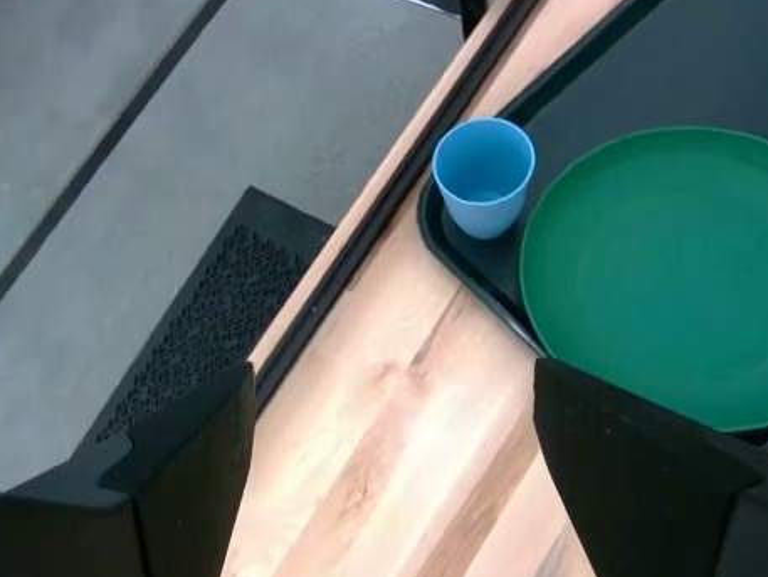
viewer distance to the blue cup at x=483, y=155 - 0.475 m
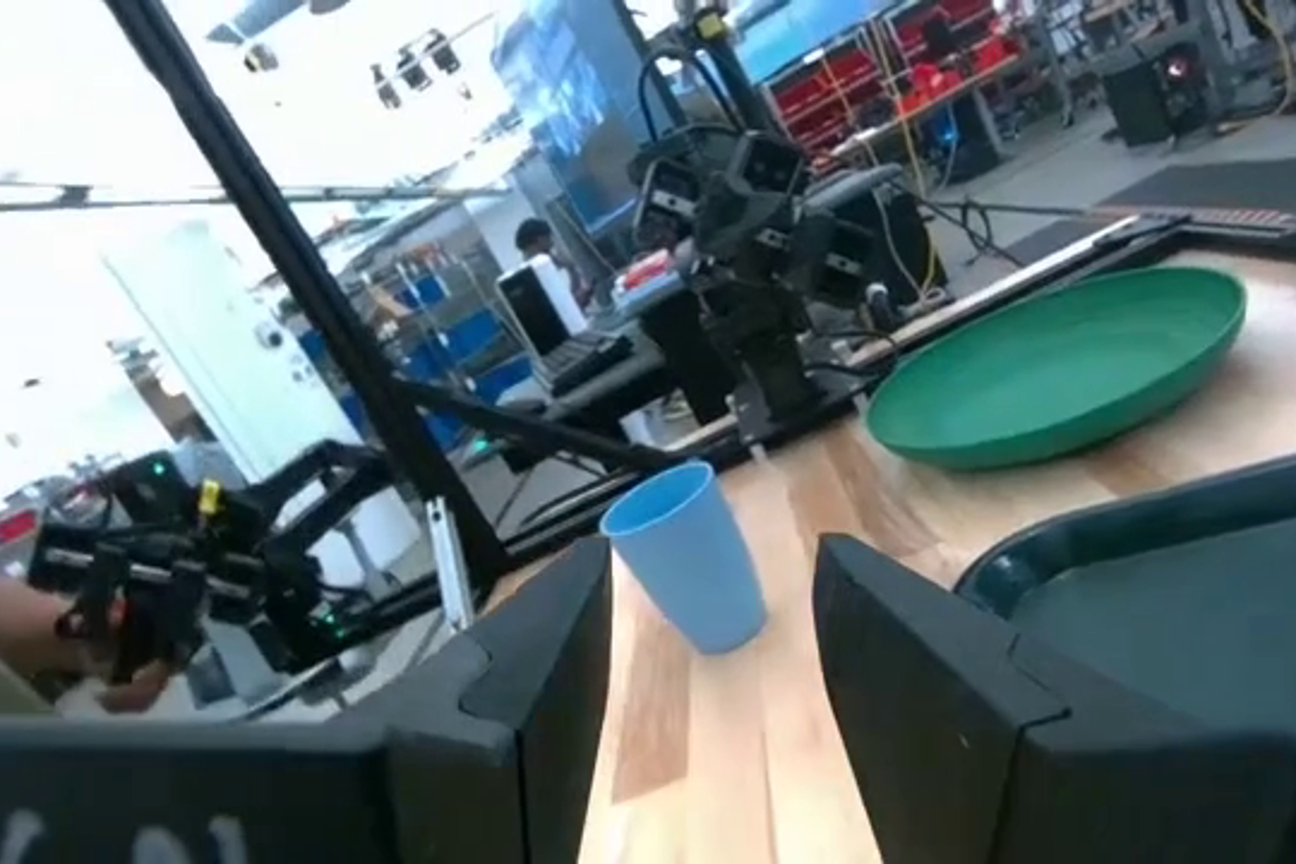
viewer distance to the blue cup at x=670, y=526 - 0.459 m
